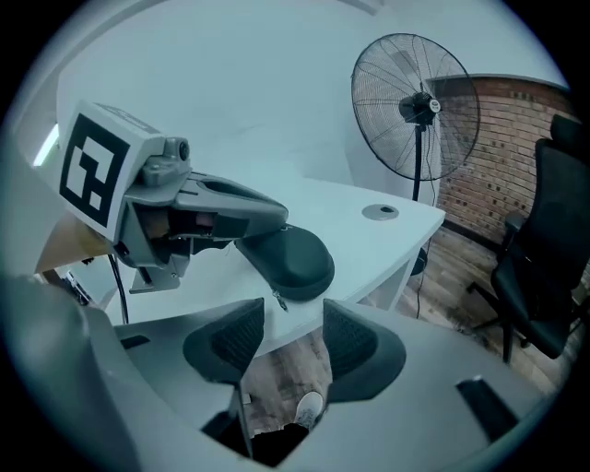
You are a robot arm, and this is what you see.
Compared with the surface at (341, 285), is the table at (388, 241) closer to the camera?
No.

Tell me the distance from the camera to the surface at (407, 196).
About 108.3 cm.

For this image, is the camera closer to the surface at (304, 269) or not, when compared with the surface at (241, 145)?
Yes.

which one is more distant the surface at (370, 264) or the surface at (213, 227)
The surface at (370, 264).

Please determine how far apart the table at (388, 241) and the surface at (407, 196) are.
About 134.6 cm.

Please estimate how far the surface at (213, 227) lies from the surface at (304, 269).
About 7.9 cm.

